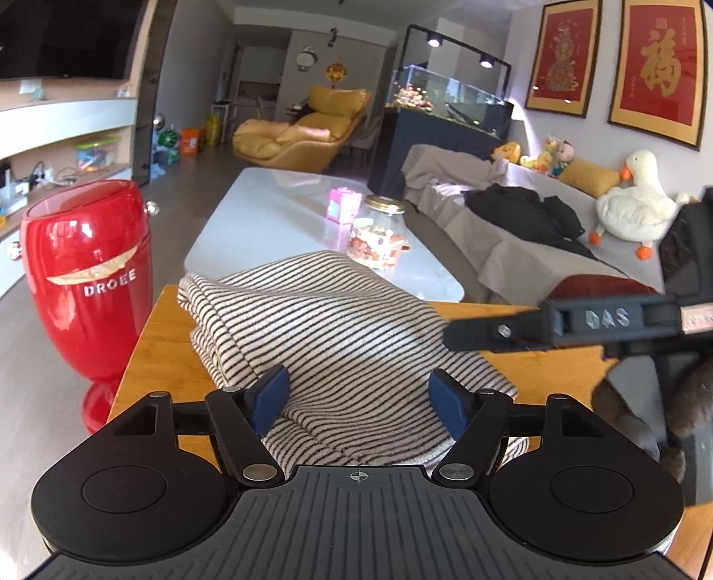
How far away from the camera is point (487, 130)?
2.330 metres

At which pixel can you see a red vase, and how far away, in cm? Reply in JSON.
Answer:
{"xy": [87, 277], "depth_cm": 36.0}

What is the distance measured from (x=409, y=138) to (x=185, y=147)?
10.105 feet

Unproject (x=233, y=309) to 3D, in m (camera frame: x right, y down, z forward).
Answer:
(-0.062, 0.007, 0.159)

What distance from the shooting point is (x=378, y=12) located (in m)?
3.494

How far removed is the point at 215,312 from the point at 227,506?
0.123 m

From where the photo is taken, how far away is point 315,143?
6.606 ft

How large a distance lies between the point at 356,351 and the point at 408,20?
16.888 ft

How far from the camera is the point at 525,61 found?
201.0 centimetres

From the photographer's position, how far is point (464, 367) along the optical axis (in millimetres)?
170

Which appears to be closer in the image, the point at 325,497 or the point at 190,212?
the point at 325,497

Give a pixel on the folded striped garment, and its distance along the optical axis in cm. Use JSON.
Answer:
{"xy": [339, 339], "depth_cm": 16.0}

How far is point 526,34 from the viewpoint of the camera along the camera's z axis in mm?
1928

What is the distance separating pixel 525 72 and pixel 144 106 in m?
3.055

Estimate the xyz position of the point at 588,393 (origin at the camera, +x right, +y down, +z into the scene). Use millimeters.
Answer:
(241, 102, 275)

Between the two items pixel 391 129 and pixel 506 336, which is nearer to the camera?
pixel 506 336

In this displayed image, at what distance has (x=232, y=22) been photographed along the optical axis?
12.217 feet

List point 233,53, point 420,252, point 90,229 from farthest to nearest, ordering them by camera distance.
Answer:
point 233,53 → point 420,252 → point 90,229

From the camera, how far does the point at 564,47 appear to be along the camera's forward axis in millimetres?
1552
